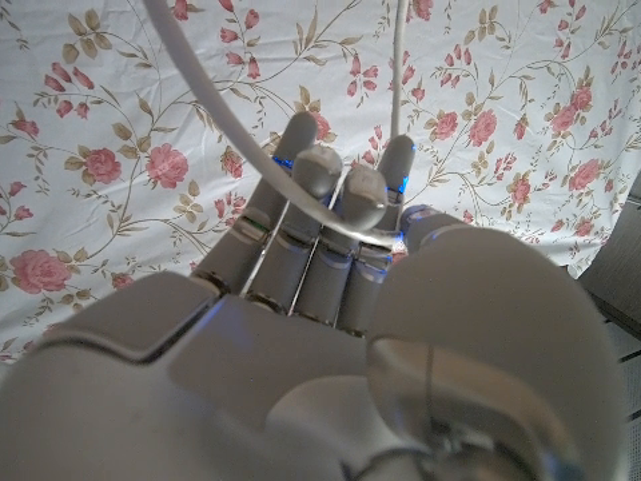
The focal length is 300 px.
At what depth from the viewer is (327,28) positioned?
17.91 inches

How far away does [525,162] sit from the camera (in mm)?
685

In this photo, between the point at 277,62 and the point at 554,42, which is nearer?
the point at 277,62

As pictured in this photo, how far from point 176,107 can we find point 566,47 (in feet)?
2.372

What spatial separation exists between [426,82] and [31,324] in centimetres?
81.5

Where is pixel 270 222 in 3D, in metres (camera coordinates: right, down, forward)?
(-0.019, -0.006, 0.114)

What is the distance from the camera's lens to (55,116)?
41.4 centimetres

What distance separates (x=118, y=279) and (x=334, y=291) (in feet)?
1.885

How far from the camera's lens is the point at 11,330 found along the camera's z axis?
0.533 meters

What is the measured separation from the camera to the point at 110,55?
0.401 metres

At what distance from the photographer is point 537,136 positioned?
0.661 m

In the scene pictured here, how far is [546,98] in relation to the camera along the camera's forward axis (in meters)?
0.624

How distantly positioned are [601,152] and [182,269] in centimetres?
101.8

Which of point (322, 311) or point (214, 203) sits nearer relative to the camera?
point (322, 311)

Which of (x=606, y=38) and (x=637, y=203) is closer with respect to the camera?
(x=606, y=38)

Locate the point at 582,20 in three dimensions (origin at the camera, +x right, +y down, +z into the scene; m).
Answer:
(0.495, -0.382, 0.570)

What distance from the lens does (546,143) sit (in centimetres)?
67.9

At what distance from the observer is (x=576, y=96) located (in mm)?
645

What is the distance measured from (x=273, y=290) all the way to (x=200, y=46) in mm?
443

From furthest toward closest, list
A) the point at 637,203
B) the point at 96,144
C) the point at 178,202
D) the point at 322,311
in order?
the point at 637,203 → the point at 178,202 → the point at 96,144 → the point at 322,311

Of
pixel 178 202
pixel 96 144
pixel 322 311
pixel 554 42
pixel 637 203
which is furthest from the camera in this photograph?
pixel 637 203

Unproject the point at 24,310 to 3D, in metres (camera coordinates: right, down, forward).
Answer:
(-0.520, 0.115, 0.524)

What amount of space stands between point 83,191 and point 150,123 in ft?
0.482
